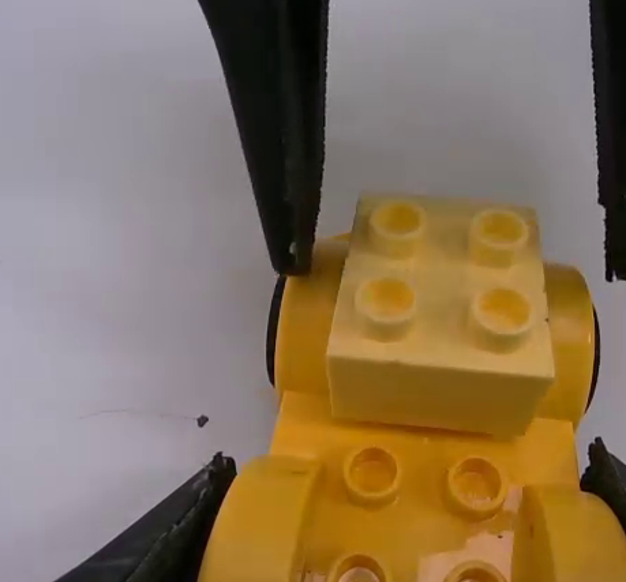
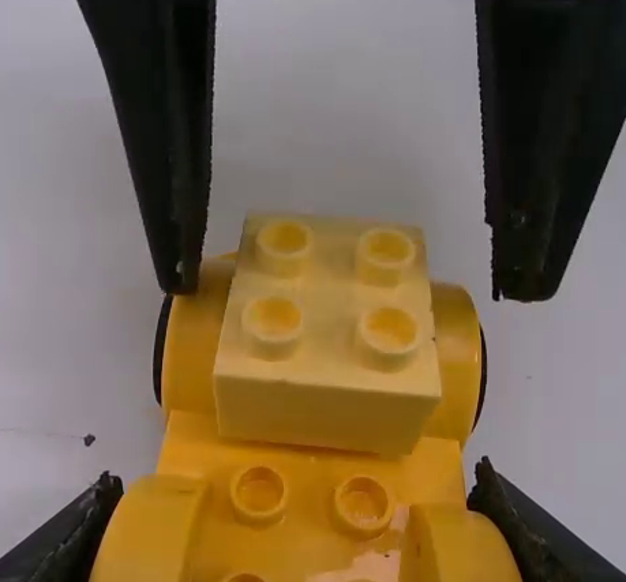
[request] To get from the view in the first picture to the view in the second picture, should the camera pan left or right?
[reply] right
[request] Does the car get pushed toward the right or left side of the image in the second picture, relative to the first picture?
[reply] left
